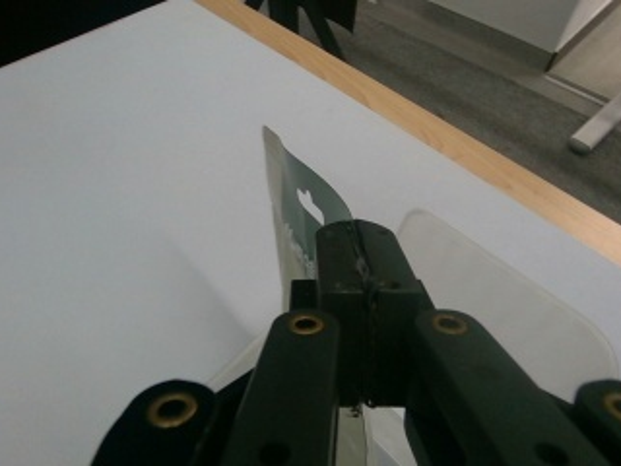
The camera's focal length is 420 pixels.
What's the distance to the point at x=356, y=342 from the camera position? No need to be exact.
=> 8 centimetres
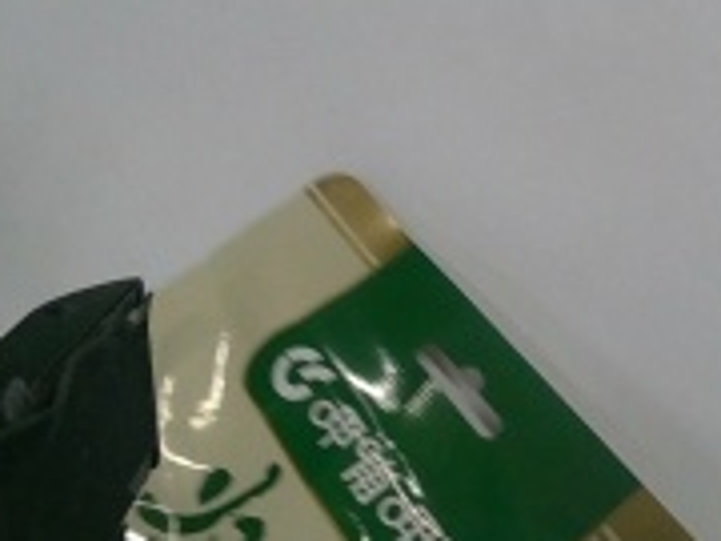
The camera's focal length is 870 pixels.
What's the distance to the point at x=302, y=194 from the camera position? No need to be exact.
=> 21 centimetres
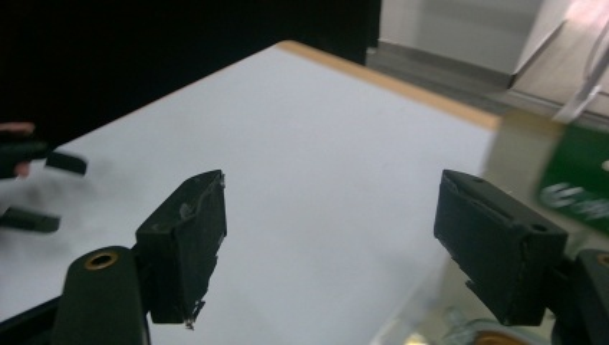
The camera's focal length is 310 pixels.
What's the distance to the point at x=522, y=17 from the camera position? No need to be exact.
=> 130 centimetres
